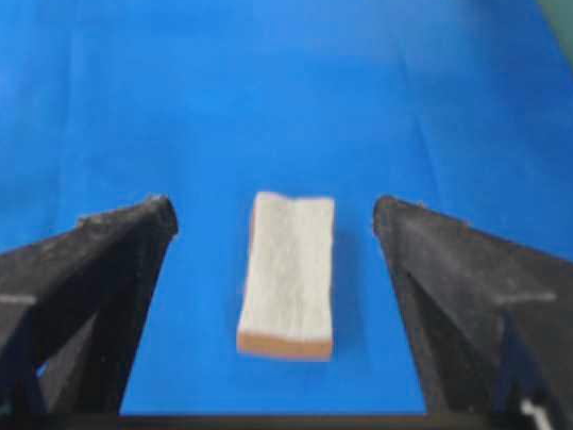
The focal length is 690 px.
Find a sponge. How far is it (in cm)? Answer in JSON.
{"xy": [285, 317], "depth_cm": 41.3}
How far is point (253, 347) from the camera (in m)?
0.41
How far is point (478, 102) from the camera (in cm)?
57.8
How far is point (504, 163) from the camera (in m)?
0.54
